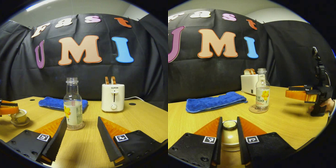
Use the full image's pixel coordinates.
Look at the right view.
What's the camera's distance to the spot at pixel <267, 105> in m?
Roughly 0.319 metres

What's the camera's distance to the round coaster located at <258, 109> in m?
Roughly 0.317 metres

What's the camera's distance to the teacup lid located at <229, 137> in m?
Roughly 0.089 metres

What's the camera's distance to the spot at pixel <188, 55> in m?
Roughly 0.337 metres

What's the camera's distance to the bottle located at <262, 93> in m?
Roughly 0.306 metres

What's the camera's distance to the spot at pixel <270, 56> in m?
Roughly 0.871 metres

